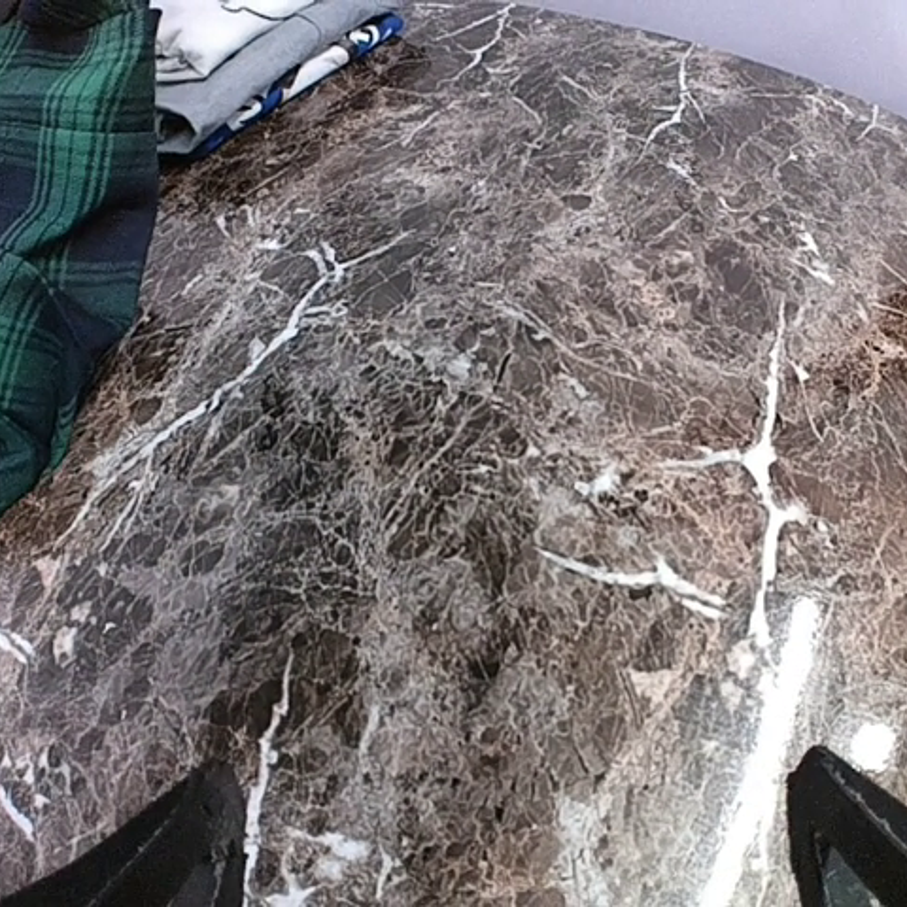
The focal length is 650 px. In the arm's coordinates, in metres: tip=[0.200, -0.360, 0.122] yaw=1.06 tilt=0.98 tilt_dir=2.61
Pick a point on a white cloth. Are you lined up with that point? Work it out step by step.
White cloth: at (203, 33)
Where the gripper would land if lowered vertically: (503, 811)
Offset right in the picture ≈ -0.194 m
Offset up in the picture ≈ 0.402 m
Picture right, in the arm's axes = (cos(yaw), sin(yaw)) = (cos(1.06), sin(1.06)) = (0.489, 0.872)
Picture up, in the arm's axes = (-sin(yaw), cos(yaw)) = (-0.872, 0.489)
Move = offset right × picture right + offset up × picture up = -0.194 × (0.489, 0.872) + 0.402 × (-0.872, 0.489) = (-0.445, 0.027) m
Goal = tip + move = (0.200, -0.360) + (-0.445, 0.027) = (-0.245, -0.333) m
Distance to move = √((-0.445)² + 0.027²) = 0.446 m
Lined up (within 0.02 m)? 0.446 ≥ 0.02, so no
